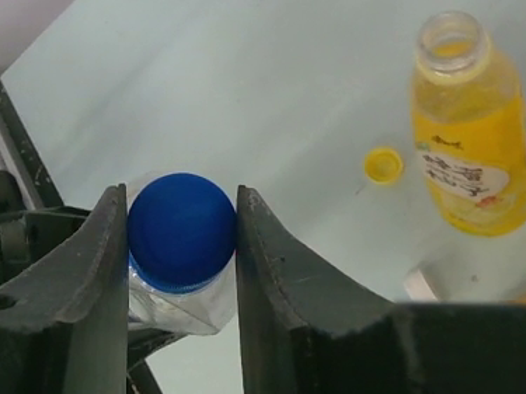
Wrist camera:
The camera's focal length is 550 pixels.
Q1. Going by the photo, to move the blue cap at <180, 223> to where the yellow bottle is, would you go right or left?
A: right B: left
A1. A

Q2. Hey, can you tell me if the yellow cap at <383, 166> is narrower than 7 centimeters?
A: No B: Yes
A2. B

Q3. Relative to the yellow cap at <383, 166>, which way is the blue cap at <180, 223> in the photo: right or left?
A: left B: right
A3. A

